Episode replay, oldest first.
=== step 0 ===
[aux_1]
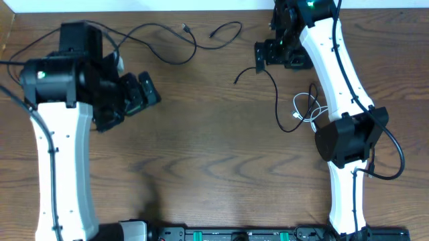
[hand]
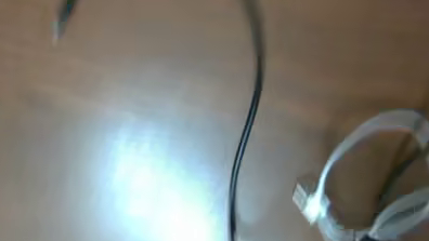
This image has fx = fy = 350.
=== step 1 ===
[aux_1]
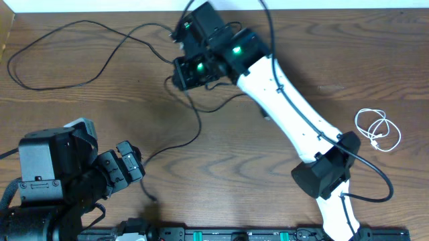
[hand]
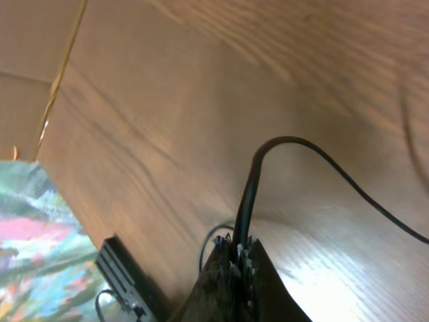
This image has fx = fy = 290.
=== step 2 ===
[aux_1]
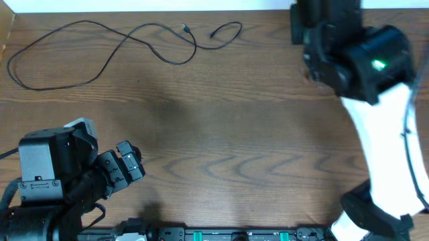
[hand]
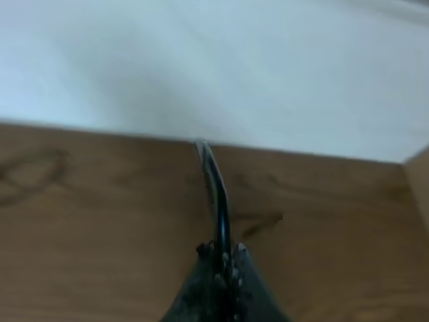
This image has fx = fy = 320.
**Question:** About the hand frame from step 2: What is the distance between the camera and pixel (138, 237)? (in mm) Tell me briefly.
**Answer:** Looks like 532 mm.

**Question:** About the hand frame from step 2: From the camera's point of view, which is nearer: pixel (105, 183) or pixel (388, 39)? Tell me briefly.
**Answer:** Pixel (388, 39) is closer to the camera.

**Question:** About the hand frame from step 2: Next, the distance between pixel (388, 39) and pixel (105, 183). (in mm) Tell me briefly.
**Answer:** Roughly 515 mm in a straight line.

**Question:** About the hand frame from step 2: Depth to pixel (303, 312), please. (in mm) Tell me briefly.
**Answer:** The camera is 546 mm from pixel (303, 312).

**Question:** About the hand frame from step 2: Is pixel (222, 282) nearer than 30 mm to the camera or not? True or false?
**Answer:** false

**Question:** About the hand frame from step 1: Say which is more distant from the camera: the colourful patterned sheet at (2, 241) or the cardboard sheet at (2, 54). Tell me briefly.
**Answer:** The colourful patterned sheet is the more distant one.

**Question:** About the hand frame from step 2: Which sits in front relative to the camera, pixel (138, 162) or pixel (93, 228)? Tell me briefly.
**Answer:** It looks like pixel (93, 228) is nearer.

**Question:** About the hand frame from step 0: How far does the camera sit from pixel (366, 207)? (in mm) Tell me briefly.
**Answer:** Close to 267 mm.

